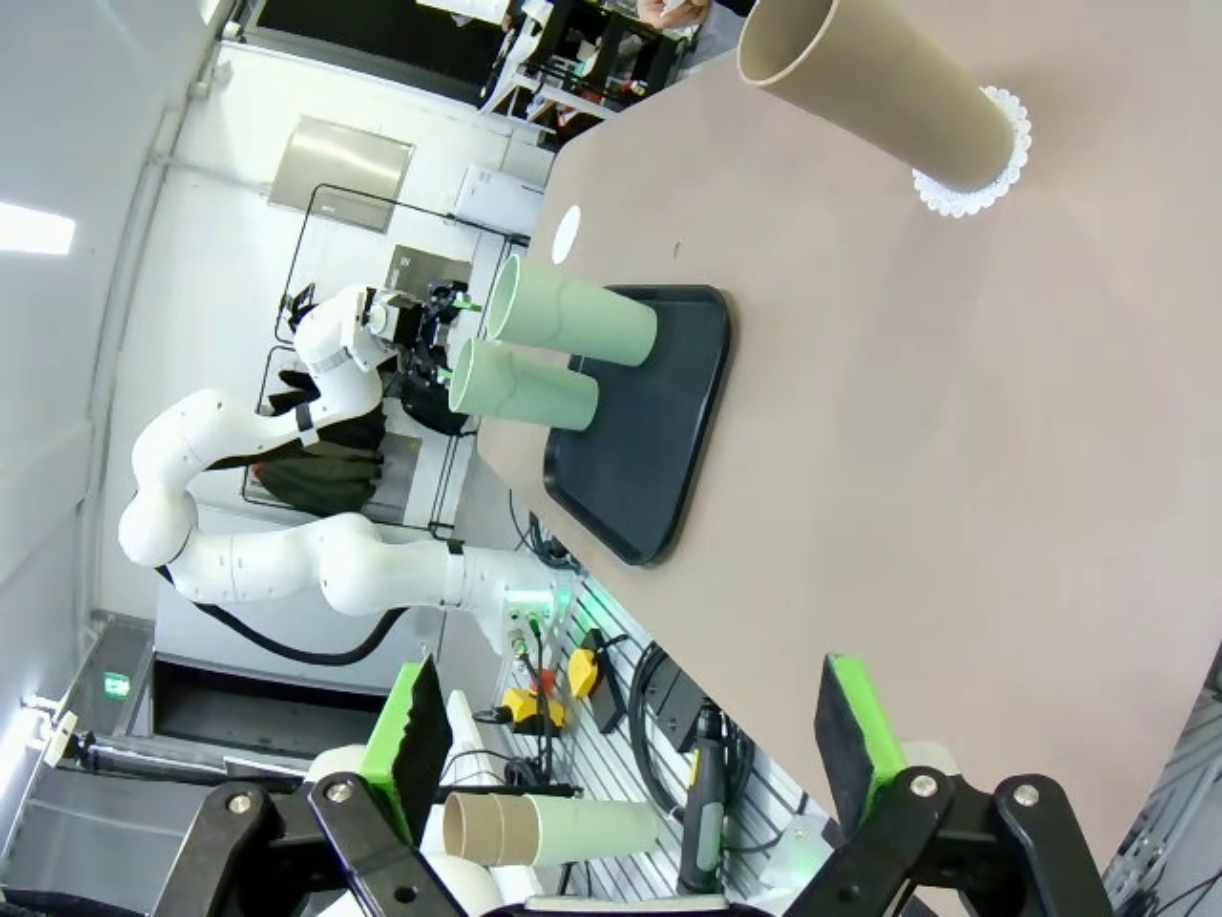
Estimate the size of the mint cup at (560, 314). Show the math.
True size ≈ 17.1 cm
Edge pixels: (493, 294), (651, 343)
Apparent size = √((651 - 493)² + (343 - 294)²) = 165 px
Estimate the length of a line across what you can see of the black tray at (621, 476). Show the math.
True size ≈ 26.3 cm
Edge pixels: (599, 537), (669, 287)
Apparent size = √((669 - 599)² + (537 - 287)²) = 260 px
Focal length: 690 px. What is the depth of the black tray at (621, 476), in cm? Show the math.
Depth = focal length · true size / apparent size = 690 · 26.3 / 260 = 69.8 cm
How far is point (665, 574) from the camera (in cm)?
60.6
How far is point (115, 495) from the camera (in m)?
3.807
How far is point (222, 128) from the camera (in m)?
3.441
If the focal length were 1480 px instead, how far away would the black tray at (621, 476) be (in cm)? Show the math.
Depth = focal length · true size / apparent size = 1480 · 26.3 / 260 = 149.7 cm
